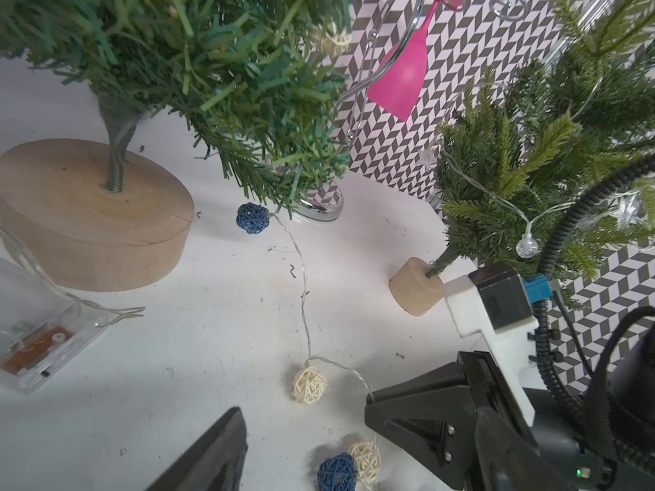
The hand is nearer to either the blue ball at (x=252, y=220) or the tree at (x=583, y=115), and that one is the blue ball.
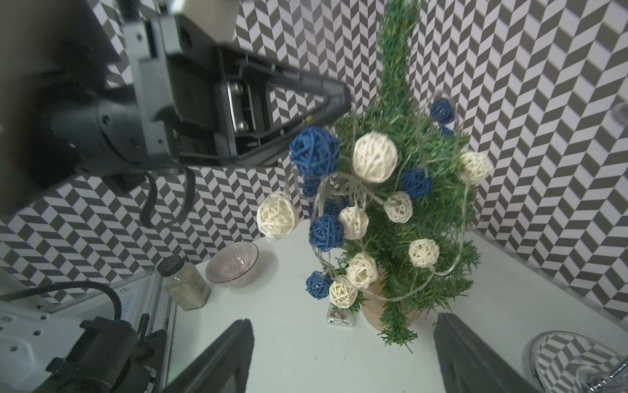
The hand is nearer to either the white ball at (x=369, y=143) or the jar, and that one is the white ball.
